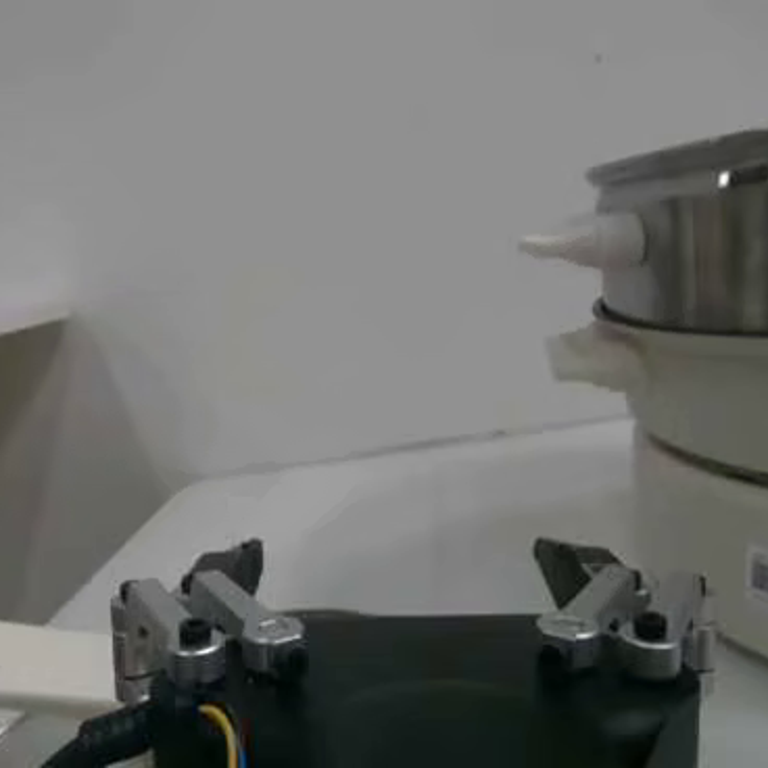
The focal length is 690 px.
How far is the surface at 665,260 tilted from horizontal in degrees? about 89 degrees
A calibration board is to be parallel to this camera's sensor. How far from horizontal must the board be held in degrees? about 77 degrees
